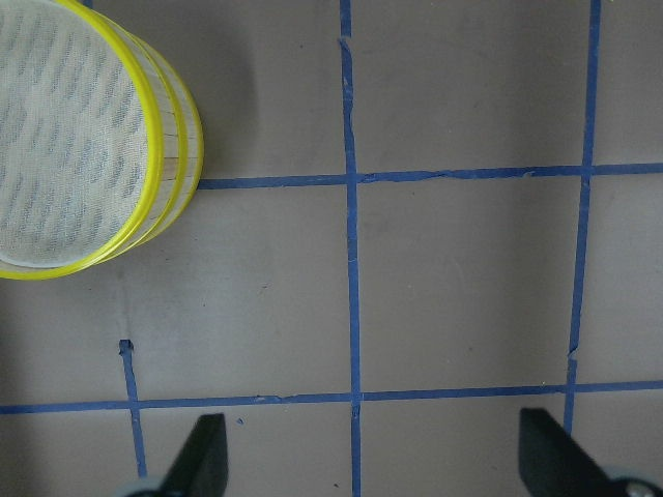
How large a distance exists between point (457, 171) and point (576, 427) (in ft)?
1.05

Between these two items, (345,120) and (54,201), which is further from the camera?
(345,120)

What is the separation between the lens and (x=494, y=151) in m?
0.48

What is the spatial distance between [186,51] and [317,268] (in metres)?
0.25

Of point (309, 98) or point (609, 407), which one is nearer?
point (309, 98)

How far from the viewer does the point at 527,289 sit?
0.51 m

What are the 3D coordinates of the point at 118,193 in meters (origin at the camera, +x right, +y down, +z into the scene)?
(-0.177, -0.046, 0.397)

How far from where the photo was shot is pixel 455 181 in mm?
484

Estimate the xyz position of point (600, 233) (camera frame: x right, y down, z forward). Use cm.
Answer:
(27.5, -1.5, 49.6)

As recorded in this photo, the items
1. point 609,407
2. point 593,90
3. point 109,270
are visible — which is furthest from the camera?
point 609,407

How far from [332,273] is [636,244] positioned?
317 mm

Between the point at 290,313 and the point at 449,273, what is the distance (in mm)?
172

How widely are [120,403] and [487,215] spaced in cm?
44.3

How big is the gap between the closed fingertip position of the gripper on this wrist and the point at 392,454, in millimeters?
426

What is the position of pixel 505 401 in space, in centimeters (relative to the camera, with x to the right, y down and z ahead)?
(18.9, 16.9, 53.2)

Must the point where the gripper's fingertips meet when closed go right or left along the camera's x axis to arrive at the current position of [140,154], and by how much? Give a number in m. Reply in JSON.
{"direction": "left", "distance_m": 0.169}

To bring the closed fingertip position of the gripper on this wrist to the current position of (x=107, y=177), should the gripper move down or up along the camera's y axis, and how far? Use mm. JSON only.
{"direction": "up", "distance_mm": 116}

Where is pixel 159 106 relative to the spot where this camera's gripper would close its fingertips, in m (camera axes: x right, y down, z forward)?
(-0.144, -0.166, 0.205)

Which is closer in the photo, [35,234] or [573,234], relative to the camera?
[35,234]

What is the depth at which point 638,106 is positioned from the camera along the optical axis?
1.543 feet

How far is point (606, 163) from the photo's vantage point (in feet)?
1.58

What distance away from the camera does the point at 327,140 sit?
47.5cm

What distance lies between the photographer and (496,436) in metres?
0.54

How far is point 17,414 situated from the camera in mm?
533

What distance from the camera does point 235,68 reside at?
1.512 feet

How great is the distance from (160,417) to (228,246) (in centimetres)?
21.1

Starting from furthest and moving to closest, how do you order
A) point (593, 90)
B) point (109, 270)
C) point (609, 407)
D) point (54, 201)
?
point (609, 407) > point (109, 270) > point (593, 90) > point (54, 201)
